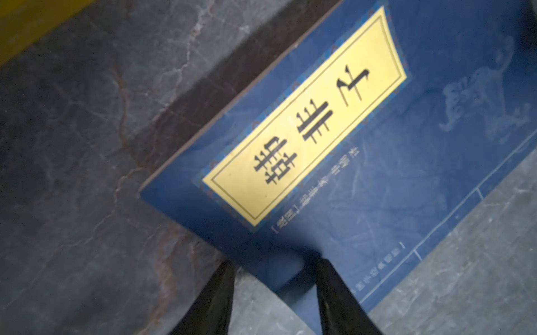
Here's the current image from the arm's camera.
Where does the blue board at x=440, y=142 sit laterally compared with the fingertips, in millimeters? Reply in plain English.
The off-center distance of the blue board at x=440, y=142 from the gripper centerline is 88 mm right.
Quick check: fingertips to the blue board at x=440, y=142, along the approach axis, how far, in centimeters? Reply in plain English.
Along the tool axis, the blue board at x=440, y=142 sits beyond the tool tip by 2.8 cm.
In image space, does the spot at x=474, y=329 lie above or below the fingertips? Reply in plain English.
The spot at x=474, y=329 appears below the fingertips in the picture.
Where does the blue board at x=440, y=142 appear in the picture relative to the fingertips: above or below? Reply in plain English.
In the picture, the blue board at x=440, y=142 is above the fingertips.
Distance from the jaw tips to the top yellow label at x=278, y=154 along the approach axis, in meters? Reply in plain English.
Measured along the approach axis, the fingertips are short of the top yellow label at x=278, y=154 by 0.010 m.
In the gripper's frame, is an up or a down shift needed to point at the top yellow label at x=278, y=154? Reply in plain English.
In the end effector's frame, the vertical direction toward the top yellow label at x=278, y=154 is up.
